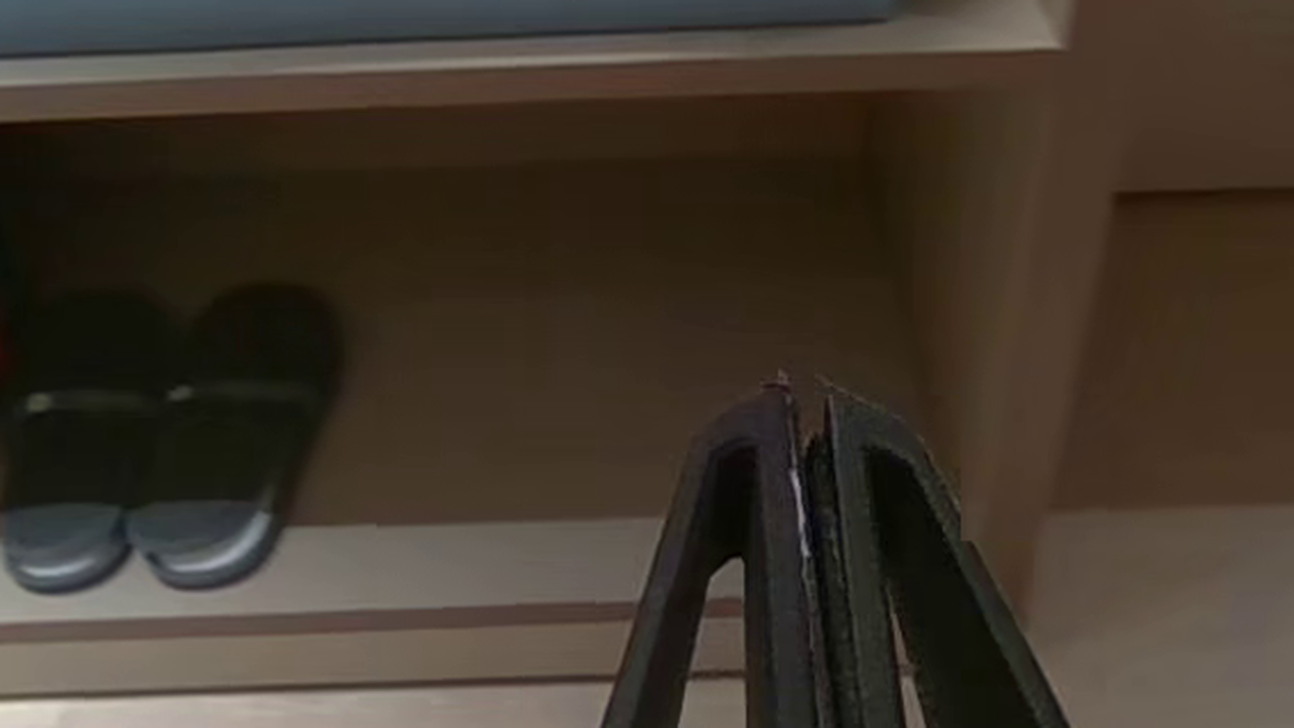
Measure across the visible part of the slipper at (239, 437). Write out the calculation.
True span ~ 10.0 cm
Edges: (163, 414), (304, 458)
Span in the image = sqrt((304 - 163)**2 + (458 - 414)**2) = 148 px
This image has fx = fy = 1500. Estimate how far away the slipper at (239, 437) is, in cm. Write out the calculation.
Distance from the camera = focal length * true span / span in the image = 1500 * 10.0 / 148 = 101.4 cm
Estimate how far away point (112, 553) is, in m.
0.923
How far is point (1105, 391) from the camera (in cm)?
111.9
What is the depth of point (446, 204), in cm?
120.2
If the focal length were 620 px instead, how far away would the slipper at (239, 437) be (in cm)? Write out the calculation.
Distance from the camera = focal length * true span / span in the image = 620 * 10.0 / 148 = 41.9 cm
